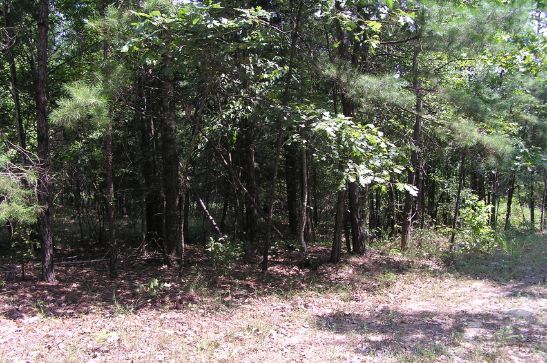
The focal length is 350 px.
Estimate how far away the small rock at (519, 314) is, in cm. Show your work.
Edge pixels: (505, 312), (531, 316)
Physical size: about 36.3 cm
Size in the image = sqrt((531 - 505)^2 + (316 - 312)^2) = 26 px
Depth = focal length * physical size / size in the image = 350 * 36.3 / 26 = 488.7 cm
